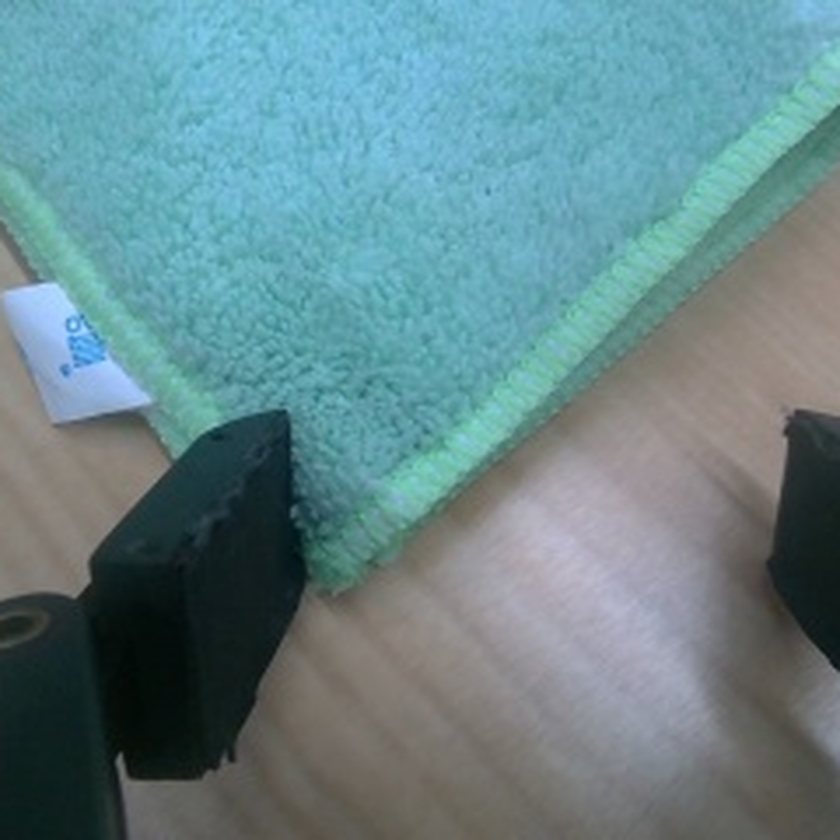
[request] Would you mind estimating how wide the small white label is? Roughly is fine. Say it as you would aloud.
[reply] One centimetre.
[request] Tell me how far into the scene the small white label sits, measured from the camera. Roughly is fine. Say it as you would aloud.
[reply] Eleven centimetres.
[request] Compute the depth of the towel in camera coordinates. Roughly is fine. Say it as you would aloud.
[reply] Eleven centimetres.
